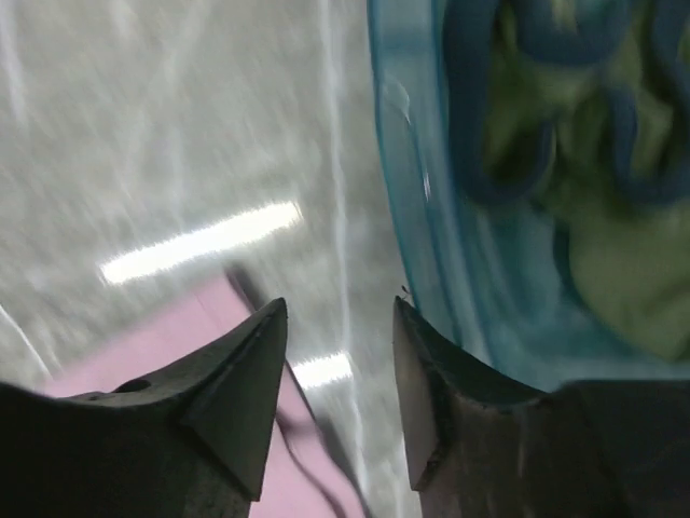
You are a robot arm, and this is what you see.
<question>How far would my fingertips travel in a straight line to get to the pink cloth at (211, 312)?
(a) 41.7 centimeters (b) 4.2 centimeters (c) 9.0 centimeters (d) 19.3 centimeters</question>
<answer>c</answer>
